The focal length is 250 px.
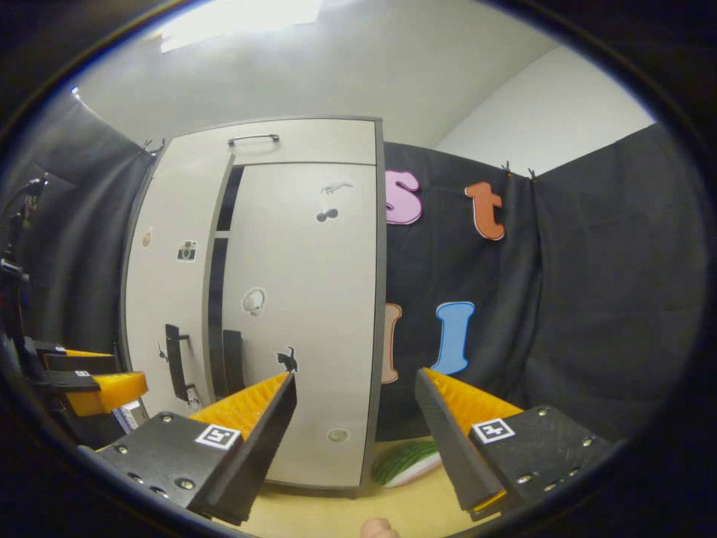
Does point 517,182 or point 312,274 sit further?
point 517,182

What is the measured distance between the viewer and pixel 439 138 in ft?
5.77

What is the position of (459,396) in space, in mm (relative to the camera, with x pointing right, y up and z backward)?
(55, -76, -101)

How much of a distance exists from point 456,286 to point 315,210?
0.59m

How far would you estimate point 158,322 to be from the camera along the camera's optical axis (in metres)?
0.28

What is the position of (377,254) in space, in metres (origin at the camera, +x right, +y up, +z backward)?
(0.032, 0.027, -0.389)

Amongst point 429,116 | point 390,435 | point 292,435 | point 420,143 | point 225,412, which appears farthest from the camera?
point 420,143

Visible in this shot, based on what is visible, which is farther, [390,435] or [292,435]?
[390,435]

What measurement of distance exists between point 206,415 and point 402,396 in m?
0.84

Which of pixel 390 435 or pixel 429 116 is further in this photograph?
pixel 429 116

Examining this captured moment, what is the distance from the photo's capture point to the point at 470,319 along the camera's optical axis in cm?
76.9

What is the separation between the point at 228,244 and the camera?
366 mm

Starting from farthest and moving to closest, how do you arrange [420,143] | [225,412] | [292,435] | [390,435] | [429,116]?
[420,143] → [429,116] → [390,435] → [292,435] → [225,412]

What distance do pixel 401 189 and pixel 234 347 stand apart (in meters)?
0.72

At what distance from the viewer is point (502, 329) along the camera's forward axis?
2.462 feet

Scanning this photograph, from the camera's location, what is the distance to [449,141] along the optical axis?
1.64 m

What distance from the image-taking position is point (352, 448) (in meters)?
0.34

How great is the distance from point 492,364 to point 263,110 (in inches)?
87.58

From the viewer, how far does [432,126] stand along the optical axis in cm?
159.5

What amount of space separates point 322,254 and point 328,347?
17.3 centimetres

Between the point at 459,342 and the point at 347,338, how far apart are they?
57.8cm

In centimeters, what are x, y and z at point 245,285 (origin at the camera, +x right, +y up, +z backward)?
(-18.8, -3.0, -36.2)

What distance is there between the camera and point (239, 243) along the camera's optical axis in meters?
0.37
